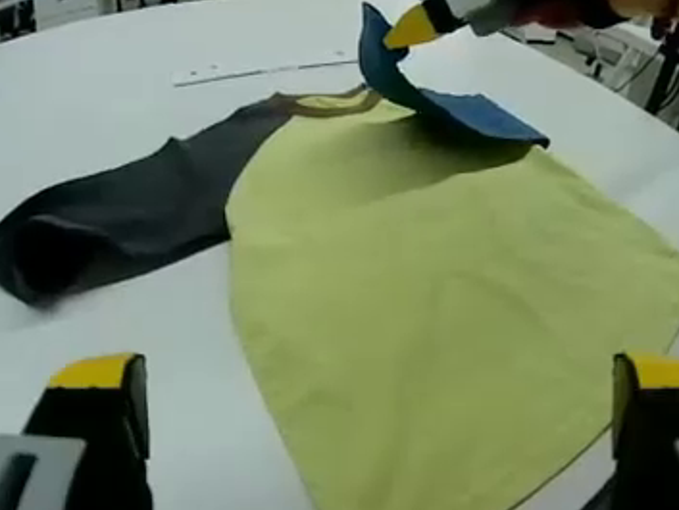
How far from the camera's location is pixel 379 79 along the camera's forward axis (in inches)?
12.34

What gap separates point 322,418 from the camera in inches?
7.64

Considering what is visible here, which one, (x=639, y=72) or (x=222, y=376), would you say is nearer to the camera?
(x=222, y=376)

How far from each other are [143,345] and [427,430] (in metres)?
0.161

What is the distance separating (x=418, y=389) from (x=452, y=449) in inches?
1.51

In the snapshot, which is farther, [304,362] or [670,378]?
[304,362]

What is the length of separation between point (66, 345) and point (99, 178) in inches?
6.50

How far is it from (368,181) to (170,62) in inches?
15.96

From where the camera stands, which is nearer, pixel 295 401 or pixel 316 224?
pixel 295 401

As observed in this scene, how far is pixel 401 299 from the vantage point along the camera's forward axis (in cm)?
25.0

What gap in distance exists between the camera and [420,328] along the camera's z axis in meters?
0.235

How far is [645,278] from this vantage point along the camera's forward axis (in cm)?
26.5

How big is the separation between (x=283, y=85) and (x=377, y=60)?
214 millimetres

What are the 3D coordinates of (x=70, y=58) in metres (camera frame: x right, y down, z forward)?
(-0.497, -0.322, 0.547)

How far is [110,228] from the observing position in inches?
10.51

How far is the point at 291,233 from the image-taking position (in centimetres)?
28.1

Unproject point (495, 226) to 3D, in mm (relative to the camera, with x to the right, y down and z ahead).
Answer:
(123, -21, 304)

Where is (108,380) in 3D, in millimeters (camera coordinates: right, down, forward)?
(-61, 35, 92)

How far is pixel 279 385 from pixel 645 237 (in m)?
0.339

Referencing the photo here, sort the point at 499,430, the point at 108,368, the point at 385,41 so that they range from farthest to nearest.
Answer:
the point at 385,41 → the point at 499,430 → the point at 108,368

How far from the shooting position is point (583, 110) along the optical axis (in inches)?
19.93

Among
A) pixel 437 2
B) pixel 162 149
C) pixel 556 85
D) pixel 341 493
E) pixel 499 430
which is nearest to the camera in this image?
pixel 341 493

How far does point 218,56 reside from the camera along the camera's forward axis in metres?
0.545
